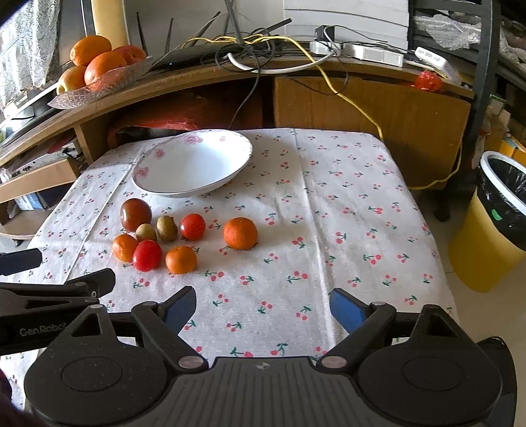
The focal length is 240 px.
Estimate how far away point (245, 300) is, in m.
0.212
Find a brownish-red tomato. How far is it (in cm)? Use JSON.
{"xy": [135, 212], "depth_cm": 26.0}
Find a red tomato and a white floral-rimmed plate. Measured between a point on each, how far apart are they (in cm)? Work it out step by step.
Red tomato: pixel (192, 226), depth ≈ 25.5 cm
White floral-rimmed plate: pixel (192, 163), depth ≈ 37.0 cm
Offset across the image ≈ 11.0 cm
Depth offset = 37.0 - 25.5 = 11.5 cm
Total distance = sqrt(offset across the image^2 + depth offset^2) = sqrt(11.0^2 + 11.5^2) = 15.9 cm
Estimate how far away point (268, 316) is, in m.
0.199
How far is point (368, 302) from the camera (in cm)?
19.7
